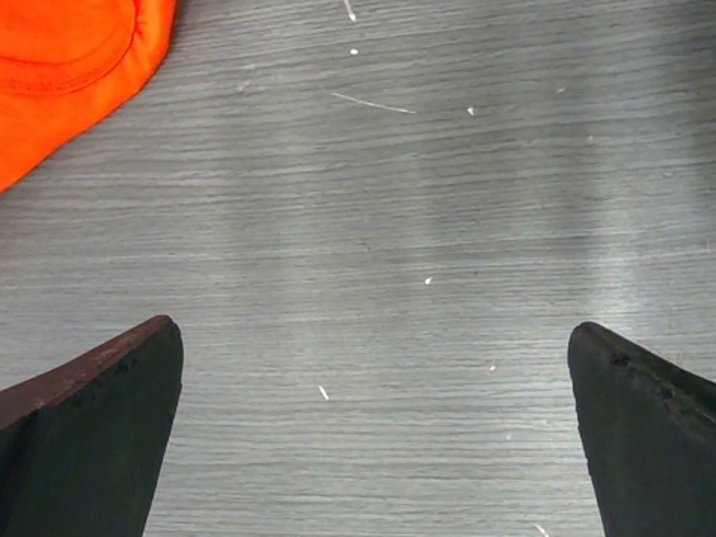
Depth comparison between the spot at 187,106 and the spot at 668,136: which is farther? The spot at 187,106
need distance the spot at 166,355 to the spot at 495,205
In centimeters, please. About 16.7 centimeters
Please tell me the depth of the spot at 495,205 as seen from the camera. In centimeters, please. About 26.8 centimeters
